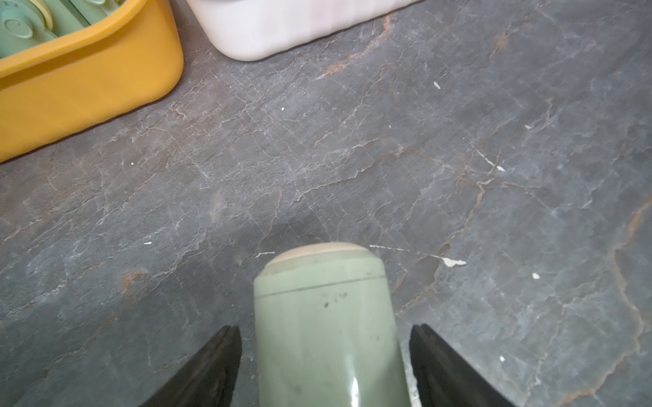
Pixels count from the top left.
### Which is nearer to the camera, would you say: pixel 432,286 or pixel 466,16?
Pixel 432,286.

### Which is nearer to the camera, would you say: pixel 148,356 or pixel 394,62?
Pixel 148,356.

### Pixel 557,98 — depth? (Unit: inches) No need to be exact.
8 inches.

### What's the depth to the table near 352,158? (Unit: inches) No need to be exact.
7 inches.

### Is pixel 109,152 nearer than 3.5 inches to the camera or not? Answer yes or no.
No.

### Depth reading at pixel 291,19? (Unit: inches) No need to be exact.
8 inches.

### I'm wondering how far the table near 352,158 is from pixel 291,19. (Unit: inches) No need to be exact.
5 inches.

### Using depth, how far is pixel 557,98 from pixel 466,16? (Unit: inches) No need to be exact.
5 inches.

